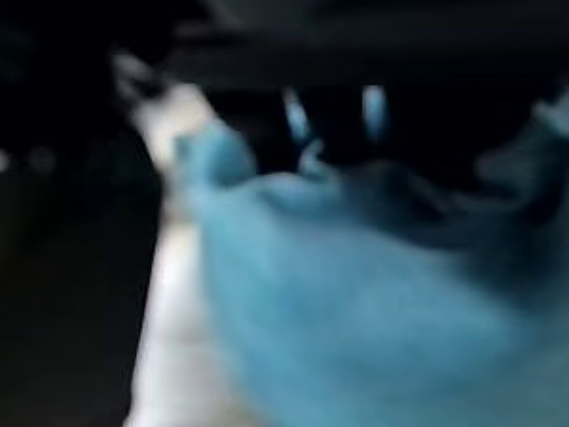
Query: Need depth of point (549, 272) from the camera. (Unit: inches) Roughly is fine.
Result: 3 in
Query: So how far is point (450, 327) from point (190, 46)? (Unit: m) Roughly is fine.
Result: 0.05 m
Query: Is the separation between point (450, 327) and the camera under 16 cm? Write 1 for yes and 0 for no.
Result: 1
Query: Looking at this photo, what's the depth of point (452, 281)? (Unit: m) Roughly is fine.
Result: 0.07 m
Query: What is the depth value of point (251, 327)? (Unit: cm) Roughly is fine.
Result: 9 cm
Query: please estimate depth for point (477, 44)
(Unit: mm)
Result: 59 mm
